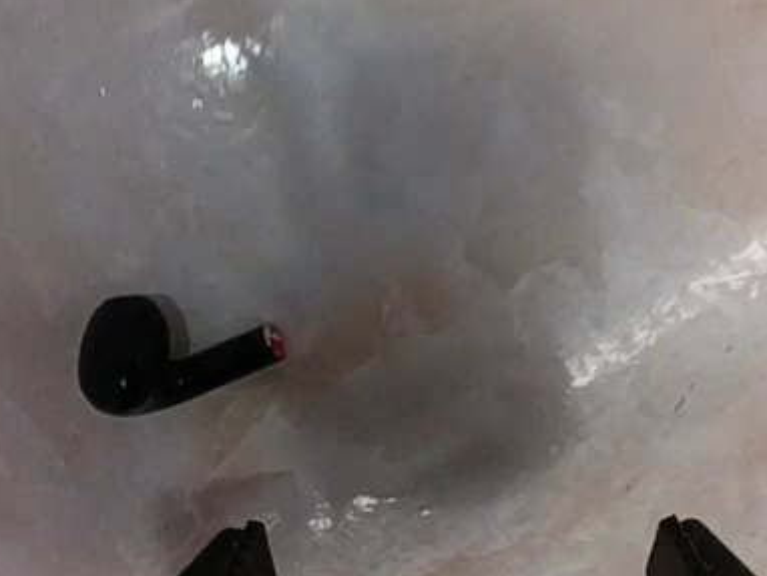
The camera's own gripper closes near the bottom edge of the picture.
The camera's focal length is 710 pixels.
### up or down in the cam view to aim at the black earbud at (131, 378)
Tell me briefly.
Direction: up.

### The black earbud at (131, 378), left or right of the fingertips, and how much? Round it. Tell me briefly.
Estimate: 5 centimeters to the left.

